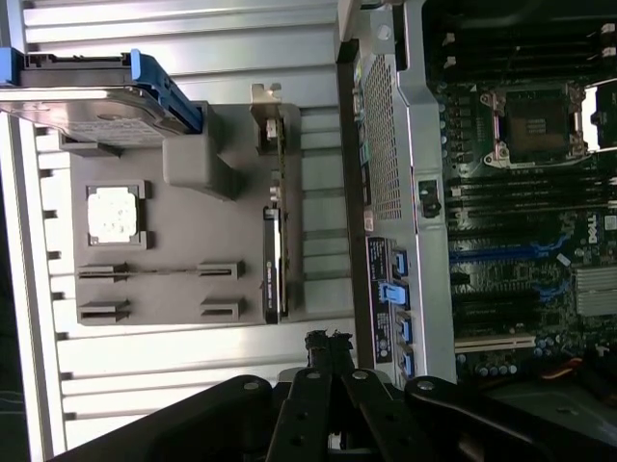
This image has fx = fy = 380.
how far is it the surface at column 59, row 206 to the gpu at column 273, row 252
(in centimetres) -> Roughly 23.2 centimetres.
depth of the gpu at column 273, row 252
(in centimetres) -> 28.8 centimetres from the camera.
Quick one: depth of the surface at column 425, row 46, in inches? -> Close to 13.5 inches.
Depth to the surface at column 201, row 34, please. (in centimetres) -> 36.1 centimetres.
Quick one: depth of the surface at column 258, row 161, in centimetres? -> About 35.9 centimetres.
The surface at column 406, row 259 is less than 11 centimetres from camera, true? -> No.
